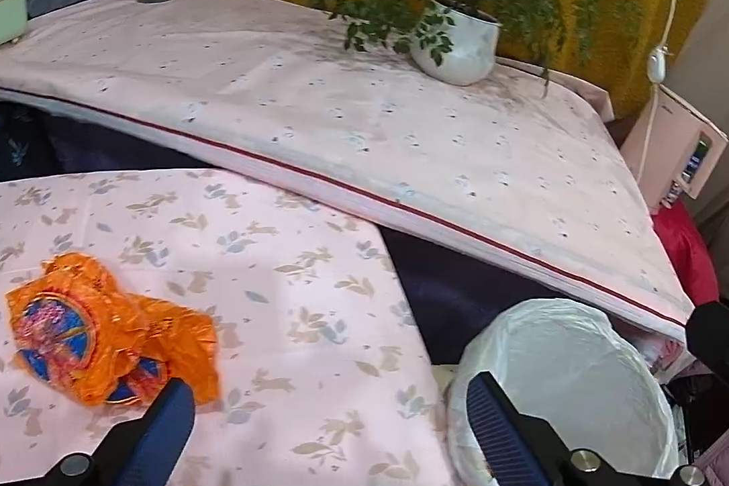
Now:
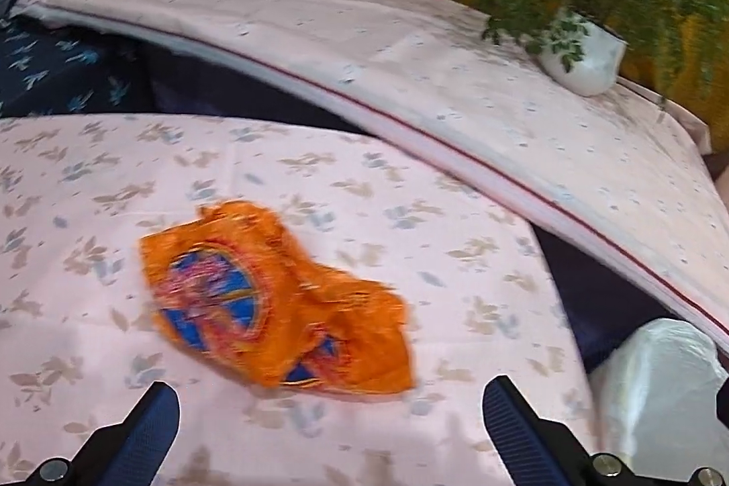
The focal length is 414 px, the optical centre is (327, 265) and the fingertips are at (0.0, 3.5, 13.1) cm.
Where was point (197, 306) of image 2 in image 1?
[45, 344]
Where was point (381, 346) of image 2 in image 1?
[192, 364]
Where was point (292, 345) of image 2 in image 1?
[110, 369]
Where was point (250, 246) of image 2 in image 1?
[80, 290]
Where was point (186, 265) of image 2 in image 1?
[33, 312]
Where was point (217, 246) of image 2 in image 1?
[53, 293]
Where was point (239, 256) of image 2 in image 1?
[73, 300]
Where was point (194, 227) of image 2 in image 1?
[40, 280]
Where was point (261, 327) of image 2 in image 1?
[90, 357]
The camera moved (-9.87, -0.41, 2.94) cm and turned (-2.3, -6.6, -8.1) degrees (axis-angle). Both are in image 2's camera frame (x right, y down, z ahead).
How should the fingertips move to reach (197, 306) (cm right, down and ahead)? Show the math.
Same point in image 1: (45, 344)
Lens distortion: too large to triangulate
Depth by eye ≈ 22.5 cm
Right of the camera ≈ -7.3 cm
Down from the camera ≈ 2.3 cm
From the fingertips = (right, down, depth) − fingertips = (-7.3, 2.3, 22.5) − (0.0, 3.5, 13.1) = (-7.3, -1.2, 9.4) cm
Would closing now pinch that exact spot? no
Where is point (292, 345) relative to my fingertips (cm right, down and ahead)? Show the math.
Same point in image 1: (110, 369)
Lens distortion: too large to triangulate
Depth by eye ≈ 22.2 cm
Right of the camera = (x − centre x) × depth / focal length = (292 − 327) × 22.2 / 414 = -1.9 cm
Down from the camera = (y − centre y) × depth / focal length = (345 − 265) × 22.2 / 414 = 4.3 cm
From the fingertips = (right, down, depth) − fingertips = (-1.9, 4.3, 22.2) − (0.0, 3.5, 13.1) = (-1.9, 0.8, 9.1) cm
Would closing now pinch that exact spot? no
